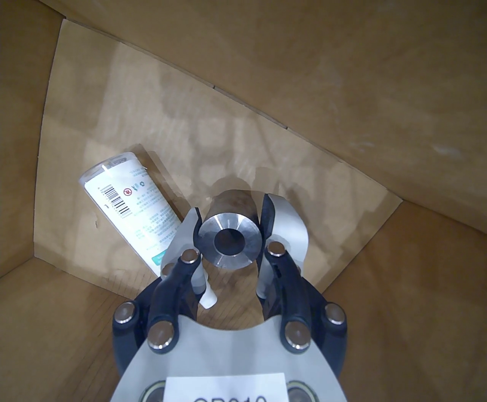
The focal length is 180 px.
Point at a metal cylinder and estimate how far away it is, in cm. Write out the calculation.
Location: (230, 240)
Edge pixels: (199, 229), (259, 229)
Size in pixels = 259 - 199 = 60 px
Real size ≈ 3.3 cm
Depth = focal length · real size / size in pixels = 180 · 3.3 / 60 = 9.9 cm
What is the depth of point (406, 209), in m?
0.142
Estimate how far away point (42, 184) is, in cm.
14.9
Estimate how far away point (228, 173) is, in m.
0.145
